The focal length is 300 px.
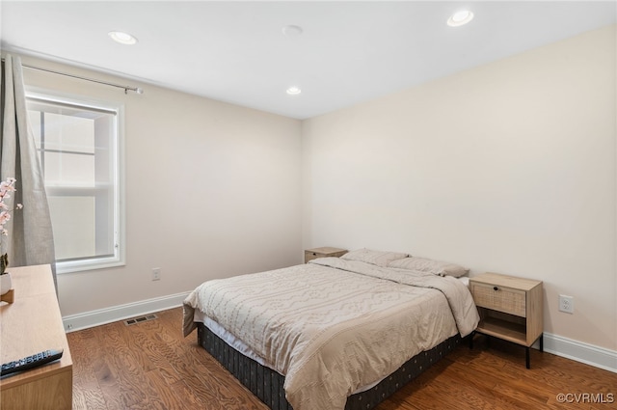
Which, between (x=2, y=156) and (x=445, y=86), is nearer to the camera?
(x=2, y=156)

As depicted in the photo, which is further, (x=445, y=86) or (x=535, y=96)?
(x=445, y=86)

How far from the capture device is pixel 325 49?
2.52 metres

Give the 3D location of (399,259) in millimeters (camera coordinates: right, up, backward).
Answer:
(969, -585, -3211)

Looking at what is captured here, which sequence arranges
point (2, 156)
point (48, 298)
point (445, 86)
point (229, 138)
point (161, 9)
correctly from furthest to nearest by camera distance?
point (229, 138) → point (445, 86) → point (2, 156) → point (161, 9) → point (48, 298)

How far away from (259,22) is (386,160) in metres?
2.12

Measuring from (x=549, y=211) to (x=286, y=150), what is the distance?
128 inches

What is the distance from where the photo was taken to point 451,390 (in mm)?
2014

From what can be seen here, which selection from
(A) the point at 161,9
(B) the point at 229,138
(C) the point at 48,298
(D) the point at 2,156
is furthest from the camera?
(B) the point at 229,138

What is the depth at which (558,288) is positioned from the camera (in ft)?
8.02

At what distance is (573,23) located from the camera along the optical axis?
7.18ft

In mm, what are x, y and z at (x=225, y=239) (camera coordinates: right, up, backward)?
(-1085, -451, -3926)

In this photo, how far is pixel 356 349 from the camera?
1672 mm

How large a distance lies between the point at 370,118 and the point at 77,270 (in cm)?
358

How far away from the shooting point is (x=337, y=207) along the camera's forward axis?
14.0 ft

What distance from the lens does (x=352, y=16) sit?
2.08 m

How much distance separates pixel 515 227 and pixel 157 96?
12.5ft

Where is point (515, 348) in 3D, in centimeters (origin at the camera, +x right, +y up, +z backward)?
(175, -122, -256)

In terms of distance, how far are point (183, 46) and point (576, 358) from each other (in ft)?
13.1

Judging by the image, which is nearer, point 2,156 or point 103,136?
point 2,156

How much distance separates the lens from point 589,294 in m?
2.31

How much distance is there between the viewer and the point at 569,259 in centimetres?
239

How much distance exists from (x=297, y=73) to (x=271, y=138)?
4.92ft
